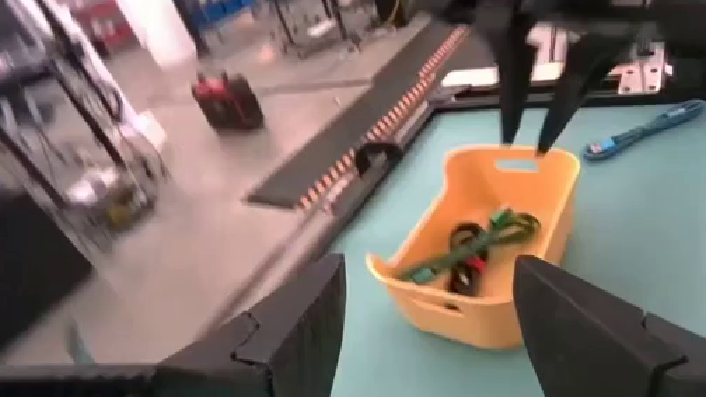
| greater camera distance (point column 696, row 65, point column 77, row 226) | Point column 77, row 226 |
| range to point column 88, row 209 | 290.6cm |
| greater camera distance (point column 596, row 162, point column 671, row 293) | Point column 596, row 162 |
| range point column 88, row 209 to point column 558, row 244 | 308.8cm |
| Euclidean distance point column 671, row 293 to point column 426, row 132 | 43.2cm |
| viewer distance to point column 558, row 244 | 39.4cm |
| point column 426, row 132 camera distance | 71.5cm |
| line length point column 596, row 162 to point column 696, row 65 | 20.2cm |
